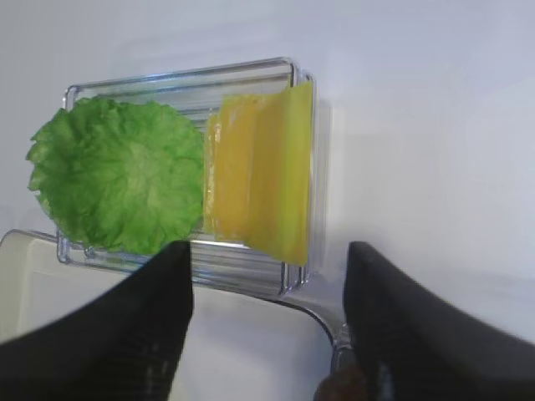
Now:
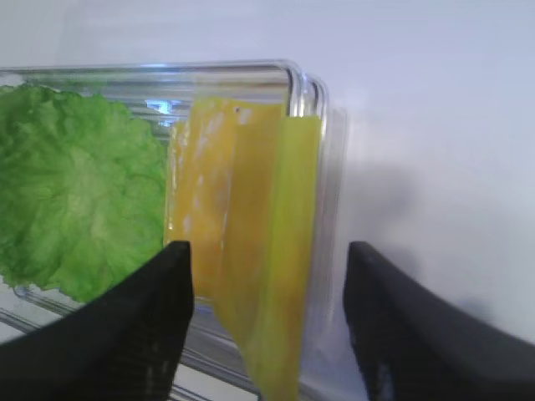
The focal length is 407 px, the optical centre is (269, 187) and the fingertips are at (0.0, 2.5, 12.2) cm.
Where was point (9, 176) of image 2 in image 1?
[87, 163]
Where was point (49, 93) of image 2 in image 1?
[114, 103]
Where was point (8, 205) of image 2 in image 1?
[85, 185]
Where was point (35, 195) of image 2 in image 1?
[104, 177]
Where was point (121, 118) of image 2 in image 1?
[168, 117]
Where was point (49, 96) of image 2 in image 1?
[114, 105]
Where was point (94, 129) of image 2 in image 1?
[148, 128]
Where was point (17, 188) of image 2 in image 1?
[92, 172]
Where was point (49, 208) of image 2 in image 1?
[113, 188]
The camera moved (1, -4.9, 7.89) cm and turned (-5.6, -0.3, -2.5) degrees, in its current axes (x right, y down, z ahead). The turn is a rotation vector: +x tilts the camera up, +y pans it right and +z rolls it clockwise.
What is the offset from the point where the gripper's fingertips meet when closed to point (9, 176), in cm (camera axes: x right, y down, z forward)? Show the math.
Match in image 1: (87, 163)
Lens distortion: small
Without the rotation = (87, 163) rotated by (5.6, 0.3, 2.5) degrees = (90, 115)
Shift in x = 90 − 9 = 81 px
Pixels from centre = 90 − 269 = -179 px
Depth = (focal length × move right − pixels from centre × move ahead) ÷ shift = (407 × 1 − (-179) × 7.89) ÷ 81 = (407 − (-1412.31)) ÷ 81 = 1819.31 ÷ 81 = 22.5 cm
Right of the camera ≈ -14.2 cm
Down from the camera ≈ -0.6 cm
From the fingertips = (right, down, depth) − fingertips = (-14.2, -0.6, 22.5) − (0.0, 2.5, 12.2) = (-14.2, -3.1, 10.3) cm
Between the fingers? no
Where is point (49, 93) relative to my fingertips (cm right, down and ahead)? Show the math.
Match in image 1: (114, 103)
Lens distortion: small
Without the rotation = (114, 103) rotated by (5.6, 0.3, 2.5) degrees = (117, 54)
Shift in x = 117 − 49 = 68 px
Pixels from centre = 117 − 269 = -152 px
Depth = (focal length × move right − pixels from centre × move ahead) ÷ shift = (407 × 1 − (-152) × 7.89) ÷ 68 = (407 − (-1199.28)) ÷ 68 = 1606.28 ÷ 68 = 23.6 cm
Right of the camera = (x − centre x) × depth ÷ focal length = (49 − 269) × 23.6 ÷ 407 = -12.8 cm
Down from the camera = (y − centre y) × depth ÷ focal length = (93 − 187) × 23.6 ÷ 407 = -5.5 cm
From the fingertips = (right, down, depth) − fingertips = (-12.8, -5.5, 23.6) − (0.0, 2.5, 12.2) = (-12.8, -8.0, 11.4) cm
Between the fingers? no
